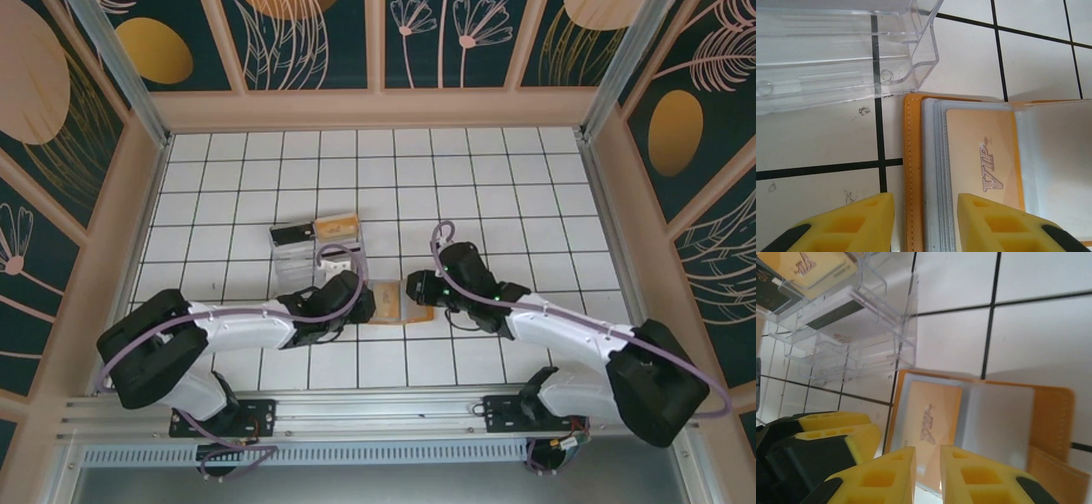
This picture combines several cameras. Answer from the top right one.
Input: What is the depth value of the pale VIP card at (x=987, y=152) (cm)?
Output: 13.2 centimeters
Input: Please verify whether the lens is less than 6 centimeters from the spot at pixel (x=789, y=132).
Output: no
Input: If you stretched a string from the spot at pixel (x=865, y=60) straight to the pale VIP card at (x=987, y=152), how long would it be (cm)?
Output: 9.3 centimeters
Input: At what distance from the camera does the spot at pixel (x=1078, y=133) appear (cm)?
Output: 14.2 centimeters
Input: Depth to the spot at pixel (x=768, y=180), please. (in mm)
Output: 95 millimeters
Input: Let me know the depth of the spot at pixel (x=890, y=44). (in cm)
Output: 12.8 centimeters
